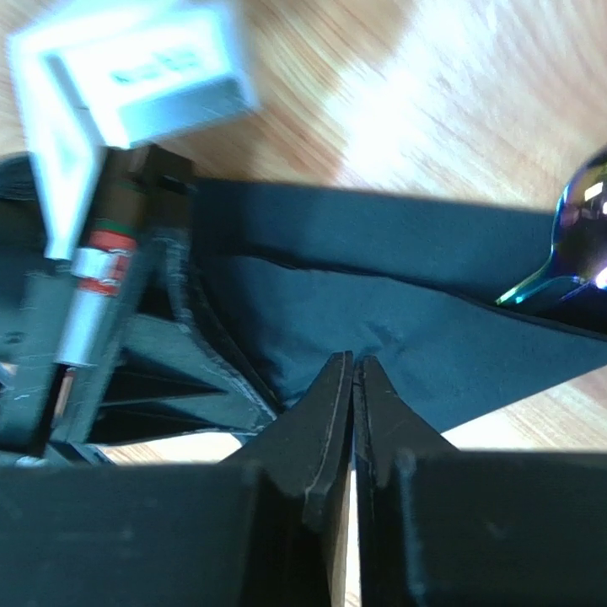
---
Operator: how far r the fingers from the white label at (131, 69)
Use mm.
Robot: 89
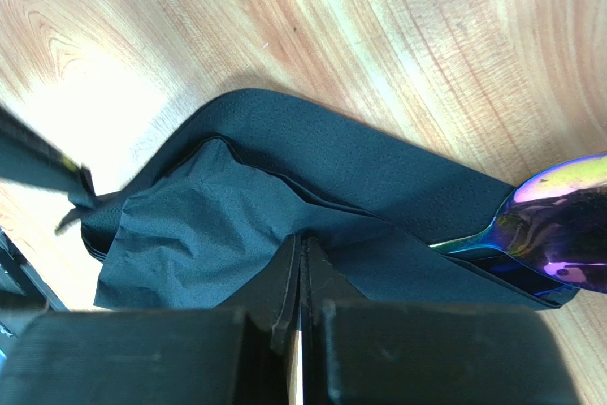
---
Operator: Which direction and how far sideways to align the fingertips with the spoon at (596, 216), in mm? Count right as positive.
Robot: 74
